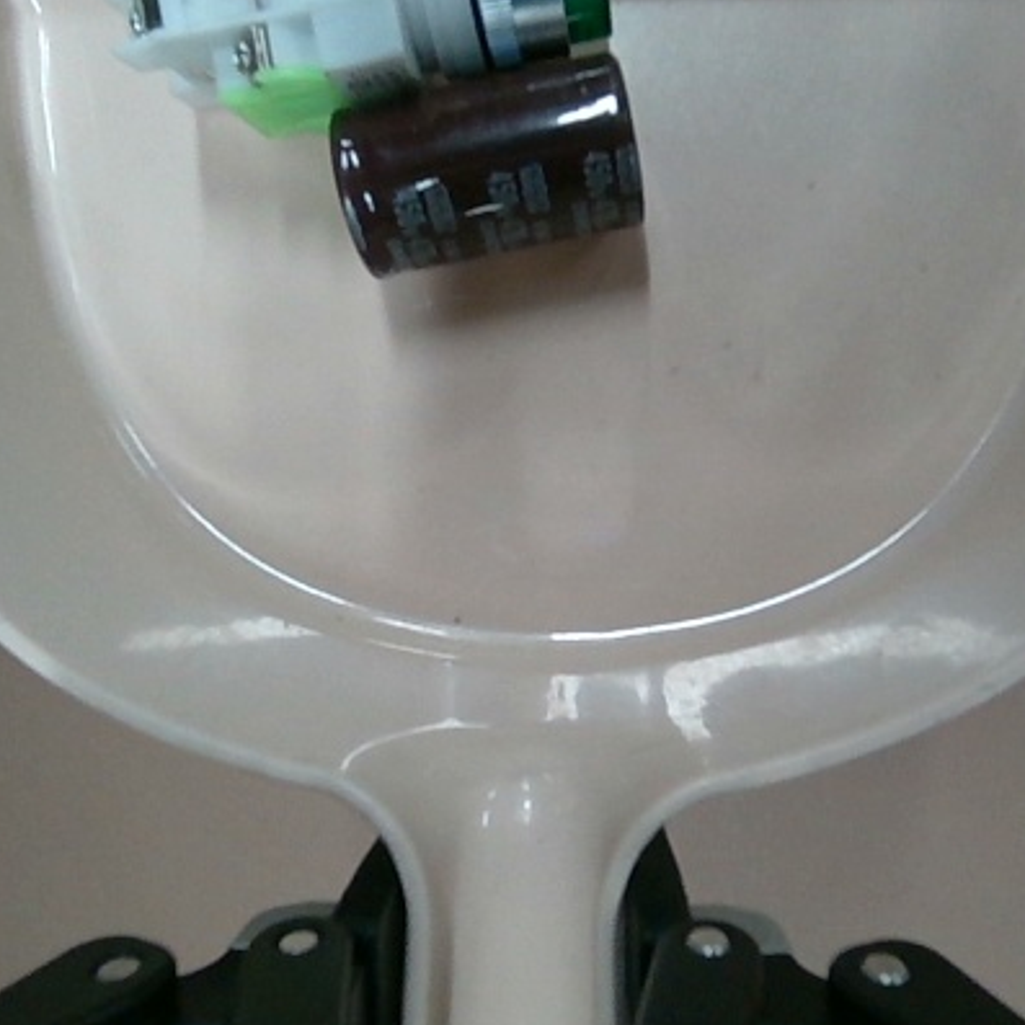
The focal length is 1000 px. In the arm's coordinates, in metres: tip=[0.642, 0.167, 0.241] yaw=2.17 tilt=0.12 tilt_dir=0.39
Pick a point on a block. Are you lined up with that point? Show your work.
Block: at (272, 24)
Spot straight below the gripper: (523, 900)
Offset right in the picture ≈ -0.045 m
Offset up in the picture ≈ 0.146 m
Picture right, in the arm's axes = (cos(yaw), sin(yaw)) = (cos(2.17), sin(2.17)) = (-0.564, 0.826)
Picture up, in the arm's axes = (-sin(yaw), cos(yaw)) = (-0.826, -0.564)
Move = offset right × picture right + offset up × picture up = -0.045 × (-0.564, 0.826) + 0.146 × (-0.826, -0.564) = (-0.095, -0.120) m
Goal = tip + move = (0.642, 0.167) + (-0.095, -0.120) = (0.547, 0.047) m
Length of the move = √((-0.095)² + (-0.120)²) = 0.153 m
Lined up (within 0.02 m)? 0.153 ≥ 0.02, so no
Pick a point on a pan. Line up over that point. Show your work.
Pan: at (605, 515)
Spot straight below the gripper: (523, 900)
Offset right in the picture ≈ 0.014 m
Offset up in the picture ≈ 0.054 m
Picture right, in the arm's axes = (cos(yaw), sin(yaw)) = (cos(2.17), sin(2.17)) = (-0.564, 0.826)
Picture up, in the arm's axes = (-sin(yaw), cos(yaw)) = (-0.826, -0.564)
Move = offset right × picture right + offset up × picture up = 0.014 × (-0.564, 0.826) + 0.054 × (-0.826, -0.564) = (-0.052, -0.019) m
Goal = tip + move = (0.642, 0.167) + (-0.052, -0.019) = (0.590, 0.148) m
Length of the move = √((-0.052)² + (-0.019)²) = 0.055 m
Lined up before moving (within 0.02 m)? 0.055 ≥ 0.02, so no
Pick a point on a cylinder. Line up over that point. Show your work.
Cylinder: at (489, 166)
Spot straight below the gripper: (523, 900)
Offset right in the picture ≈ -0.006 m
Offset up in the picture ≈ 0.120 m
Picture right, in the arm's axes = (cos(yaw), sin(yaw)) = (cos(2.17), sin(2.17)) = (-0.564, 0.826)
Picture up, in the arm's axes = (-sin(yaw), cos(yaw)) = (-0.826, -0.564)
Move = offset right × picture right + offset up × picture up = -0.006 × (-0.564, 0.826) + 0.120 × (-0.826, -0.564) = (-0.096, -0.073) m
Goal = tip + move = (0.642, 0.167) + (-0.096, -0.073) = (0.546, 0.094) m
Length of the move = √((-0.096)² + (-0.073)²) = 0.121 m
Lined up before moving (within 0.02 m)? 0.121 ≥ 0.02, so no
